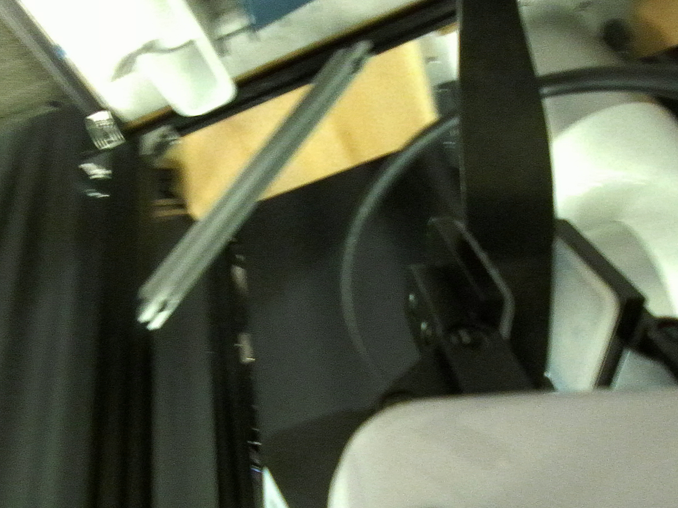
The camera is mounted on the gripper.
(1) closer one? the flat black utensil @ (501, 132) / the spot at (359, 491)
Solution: the spot at (359, 491)
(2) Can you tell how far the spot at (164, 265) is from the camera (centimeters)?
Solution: 43.3 cm
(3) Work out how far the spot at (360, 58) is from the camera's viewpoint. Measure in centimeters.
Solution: 51.5 cm
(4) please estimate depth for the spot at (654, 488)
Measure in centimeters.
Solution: 7.5 cm
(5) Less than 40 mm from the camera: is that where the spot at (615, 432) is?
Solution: no
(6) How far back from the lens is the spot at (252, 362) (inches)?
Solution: 33.7 in
